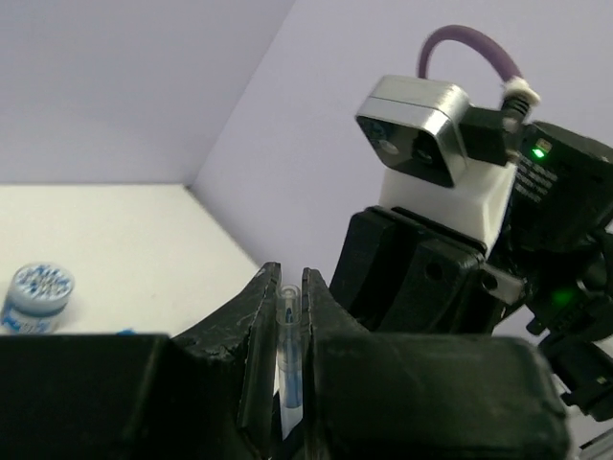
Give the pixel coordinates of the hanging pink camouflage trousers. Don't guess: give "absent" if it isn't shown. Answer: absent
